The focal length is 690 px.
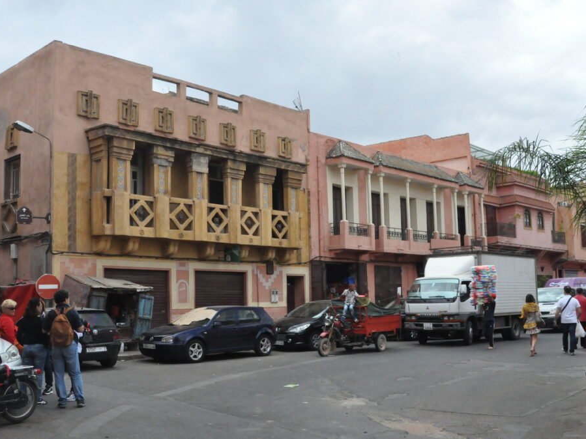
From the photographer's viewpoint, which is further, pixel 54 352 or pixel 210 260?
pixel 210 260

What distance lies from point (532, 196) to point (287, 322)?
2683 cm

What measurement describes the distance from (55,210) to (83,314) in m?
5.40

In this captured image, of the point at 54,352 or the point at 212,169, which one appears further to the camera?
the point at 212,169

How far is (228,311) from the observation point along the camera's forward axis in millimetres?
18957

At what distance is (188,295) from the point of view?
2434cm

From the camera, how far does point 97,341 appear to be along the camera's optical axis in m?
16.0

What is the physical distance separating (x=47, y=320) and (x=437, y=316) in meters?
13.9

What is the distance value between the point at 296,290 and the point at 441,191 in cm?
1180

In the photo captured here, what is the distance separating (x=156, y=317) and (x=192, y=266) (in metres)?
2.26

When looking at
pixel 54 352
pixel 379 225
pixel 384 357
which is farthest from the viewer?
pixel 379 225

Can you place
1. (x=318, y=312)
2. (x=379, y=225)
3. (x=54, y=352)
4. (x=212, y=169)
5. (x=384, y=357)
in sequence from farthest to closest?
(x=379, y=225) → (x=212, y=169) → (x=318, y=312) → (x=384, y=357) → (x=54, y=352)

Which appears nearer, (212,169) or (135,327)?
(135,327)

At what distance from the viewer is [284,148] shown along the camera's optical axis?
28298mm

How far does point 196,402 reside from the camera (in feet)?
37.4

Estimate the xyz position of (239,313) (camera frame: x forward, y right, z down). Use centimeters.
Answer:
(1918, -148, 261)

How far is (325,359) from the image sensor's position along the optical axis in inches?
710

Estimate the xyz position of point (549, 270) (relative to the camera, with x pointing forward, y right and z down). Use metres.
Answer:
(45.99, 17.07, 3.40)

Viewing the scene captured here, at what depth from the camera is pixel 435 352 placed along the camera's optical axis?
1929 cm

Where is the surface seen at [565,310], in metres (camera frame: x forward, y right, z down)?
(18.30, 7.20, 2.40)

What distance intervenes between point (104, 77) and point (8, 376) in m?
15.1

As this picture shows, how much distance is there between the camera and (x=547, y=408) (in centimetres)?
1059

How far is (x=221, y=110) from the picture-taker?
84.9 feet
